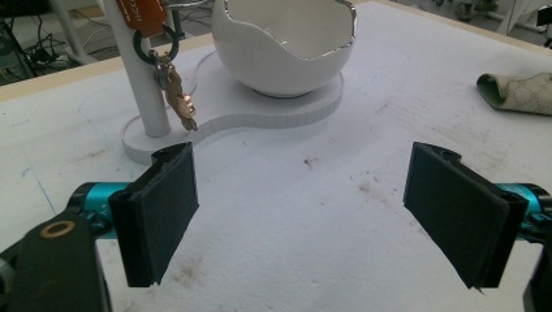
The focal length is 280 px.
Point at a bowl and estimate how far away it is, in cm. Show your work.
Pixel: (263, 51)
Edges: (216, 48), (350, 48)
Span in pixels = 350 - 216 = 134 px
Physical span: about 11.9 cm
Distance from the camera = focal length * physical span / span in pixels = 280 * 11.9 / 134 = 24.9 cm
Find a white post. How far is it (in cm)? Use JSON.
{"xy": [149, 96], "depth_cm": 21.3}
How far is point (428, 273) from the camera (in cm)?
17.9
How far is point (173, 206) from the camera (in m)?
0.086
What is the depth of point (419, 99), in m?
0.334
